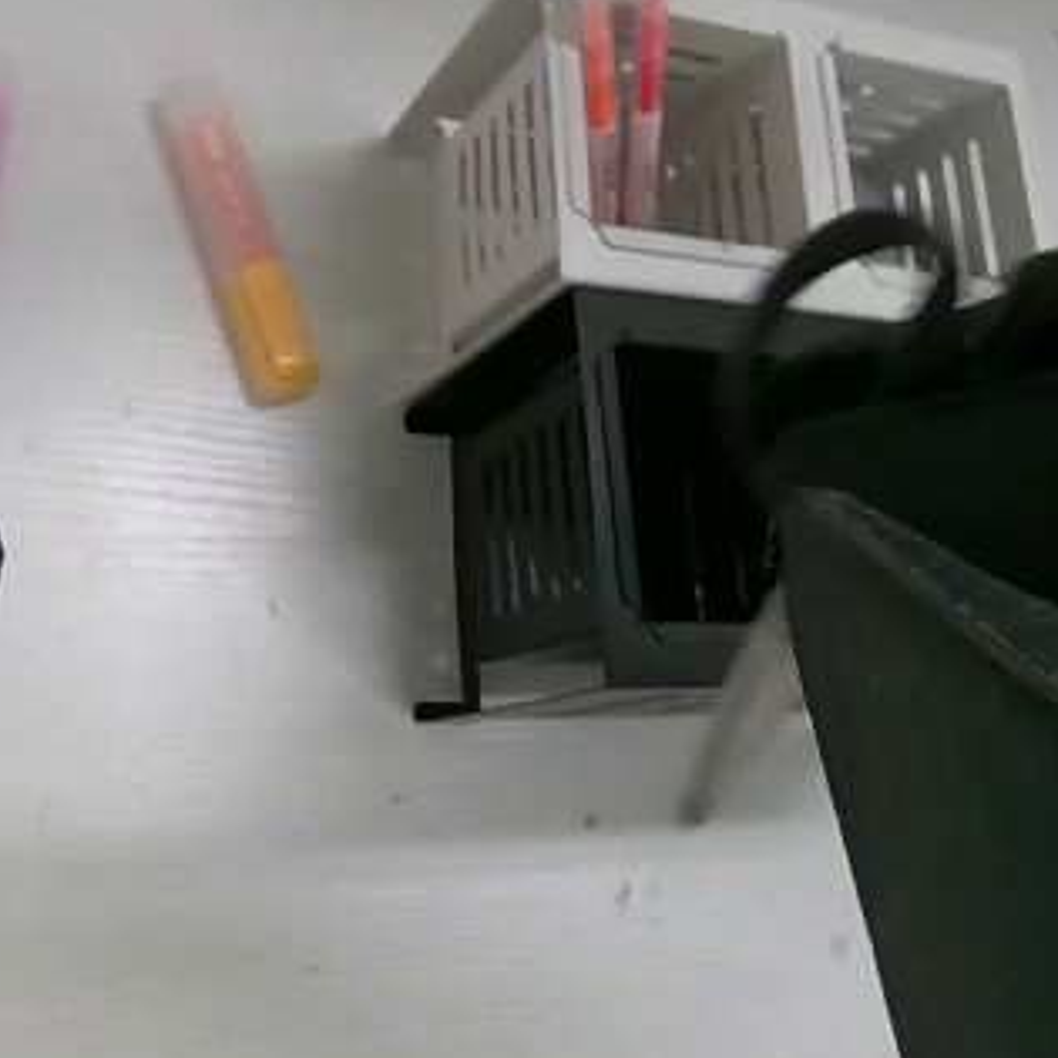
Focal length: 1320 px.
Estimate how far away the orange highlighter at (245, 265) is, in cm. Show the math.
True span ≈ 12.0 cm
Endpoints: (182, 81), (291, 398)
Span in pixels = sqrt((291 - 182)^2 + (398 - 81)^2) = 335 px
Depth = focal length * true span / span in pixels = 1320 * 12.0 / 335 = 47.3 cm
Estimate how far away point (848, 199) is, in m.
0.398
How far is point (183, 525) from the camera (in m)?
0.423
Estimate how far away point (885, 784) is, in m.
0.117
